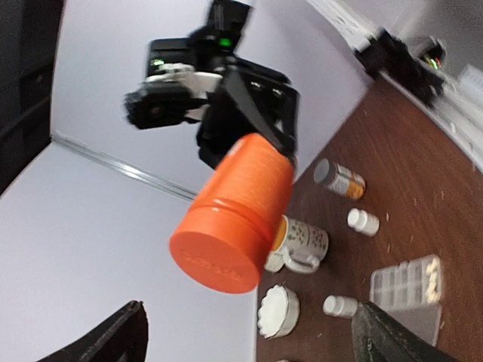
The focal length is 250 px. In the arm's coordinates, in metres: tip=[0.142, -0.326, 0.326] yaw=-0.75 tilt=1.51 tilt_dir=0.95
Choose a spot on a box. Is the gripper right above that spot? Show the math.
Box: pixel (411, 283)
Spot straight below the gripper: right of the picture
Error right in the picture ≈ -0.062 m
Error up in the picture ≈ 0.136 m
Picture right, in the arm's axes = (cos(yaw), sin(yaw)) = (cos(-0.75), sin(-0.75)) = (0.732, -0.682)
Picture up, in the arm's axes = (-sin(yaw), cos(yaw)) = (0.682, 0.732)
Move = error right × picture right + error up × picture up = -0.062 × (0.732, -0.682) + 0.136 × (0.682, 0.732) = (0.047, 0.142) m
New position = tip + move = (0.142, -0.326) + (0.047, 0.142) = (0.189, -0.184) m
Length of the move = √(0.047² + 0.142²) = 0.150 m
Lined up (within 0.02 m)? 0.150 ≥ 0.02, so no
